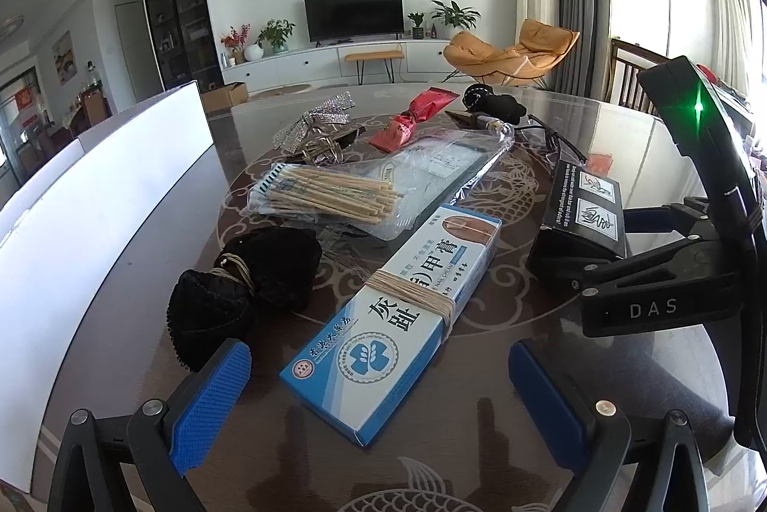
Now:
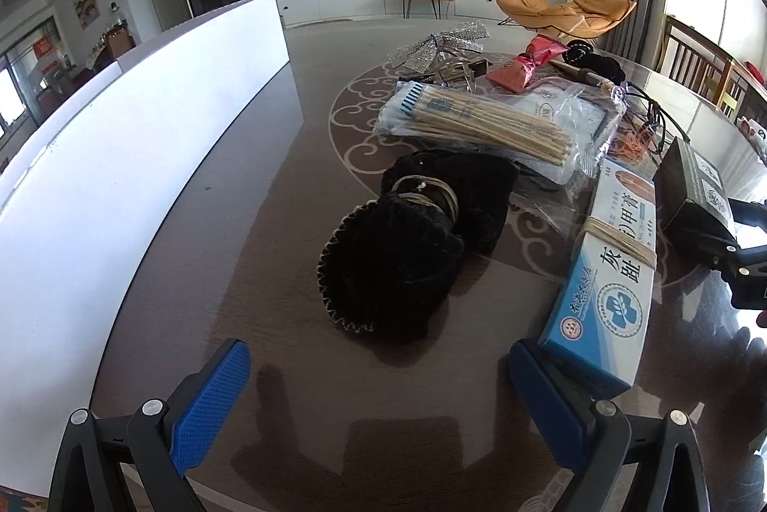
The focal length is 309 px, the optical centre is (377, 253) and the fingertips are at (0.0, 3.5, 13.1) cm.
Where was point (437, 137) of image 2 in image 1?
[287, 212]
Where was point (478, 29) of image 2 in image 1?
[346, 100]
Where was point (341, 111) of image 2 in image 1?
[233, 194]
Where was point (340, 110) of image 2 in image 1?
[232, 193]
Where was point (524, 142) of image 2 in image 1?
[346, 207]
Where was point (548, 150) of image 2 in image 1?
[367, 210]
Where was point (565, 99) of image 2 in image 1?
[434, 150]
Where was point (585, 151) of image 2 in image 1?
[433, 200]
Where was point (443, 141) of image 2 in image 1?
[292, 215]
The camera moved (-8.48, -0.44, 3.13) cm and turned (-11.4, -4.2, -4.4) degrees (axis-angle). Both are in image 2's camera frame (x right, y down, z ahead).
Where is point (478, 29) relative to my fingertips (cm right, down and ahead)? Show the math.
In image 1: (346, 100)
Lens distortion: too large to triangulate
Depth: about 20.2 cm
Right of the camera: about 8.6 cm
Down from the camera: about -19.2 cm
Offset = (right, down, depth) - fingertips = (8.6, -19.2, 20.2) - (0.0, 3.5, 13.1) = (8.6, -22.7, 7.1) cm
Between the fingers? no
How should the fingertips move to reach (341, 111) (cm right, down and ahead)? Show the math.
In image 1: (233, 194)
Lens distortion: too large to triangulate
Depth: about 23.4 cm
Right of the camera: about -2.9 cm
Down from the camera: about -11.7 cm
Offset = (right, down, depth) - fingertips = (-2.9, -11.7, 23.4) - (0.0, 3.5, 13.1) = (-2.9, -15.2, 10.3) cm
Between the fingers? no
